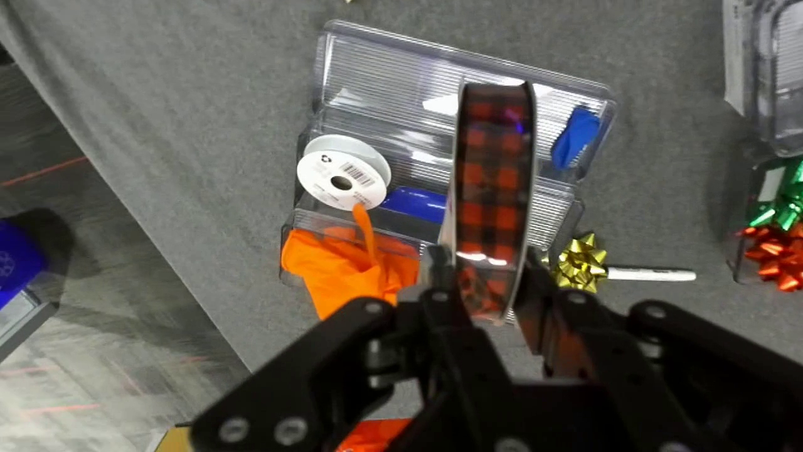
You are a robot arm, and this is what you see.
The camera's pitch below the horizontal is 54°.
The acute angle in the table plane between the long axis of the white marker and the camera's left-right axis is 6°.
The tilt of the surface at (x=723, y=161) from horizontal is 0°.
